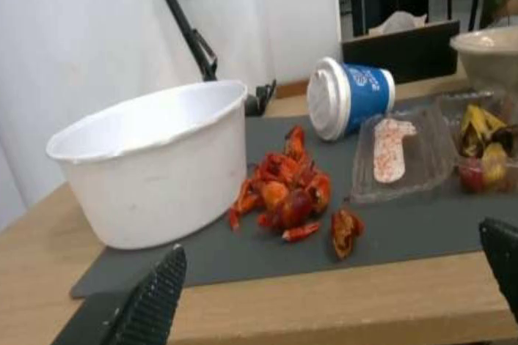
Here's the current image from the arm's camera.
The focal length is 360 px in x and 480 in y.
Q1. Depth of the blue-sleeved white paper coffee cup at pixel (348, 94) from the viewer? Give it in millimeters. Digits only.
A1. 484

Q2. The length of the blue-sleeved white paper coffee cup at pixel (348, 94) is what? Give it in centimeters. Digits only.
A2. 11.9

